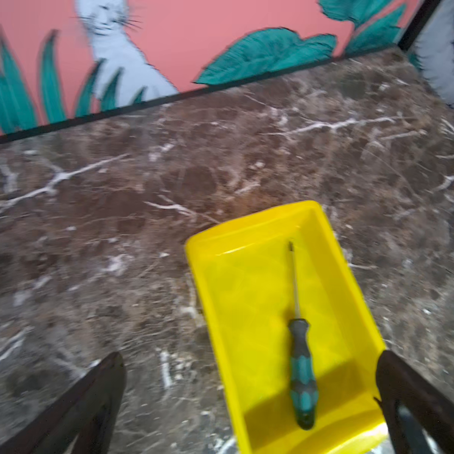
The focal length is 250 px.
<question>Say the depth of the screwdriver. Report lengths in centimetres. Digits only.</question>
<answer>28.6</answer>
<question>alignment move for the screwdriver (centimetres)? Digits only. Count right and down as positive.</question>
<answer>(6.0, 20.3)</answer>
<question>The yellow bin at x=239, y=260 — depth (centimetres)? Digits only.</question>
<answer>35.8</answer>
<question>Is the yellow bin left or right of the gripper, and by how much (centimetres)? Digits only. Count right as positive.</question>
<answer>-1.7</answer>
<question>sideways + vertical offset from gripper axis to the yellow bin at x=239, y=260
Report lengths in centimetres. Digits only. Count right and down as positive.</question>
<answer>(-1.7, 11.9)</answer>
